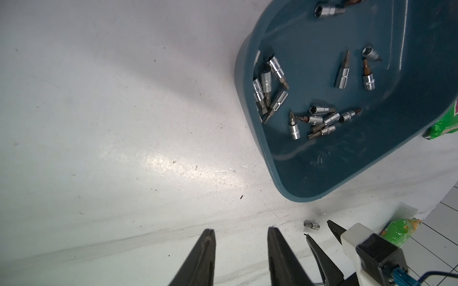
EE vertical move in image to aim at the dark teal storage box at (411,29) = up
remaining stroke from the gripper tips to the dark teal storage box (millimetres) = 165
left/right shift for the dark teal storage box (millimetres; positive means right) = +213
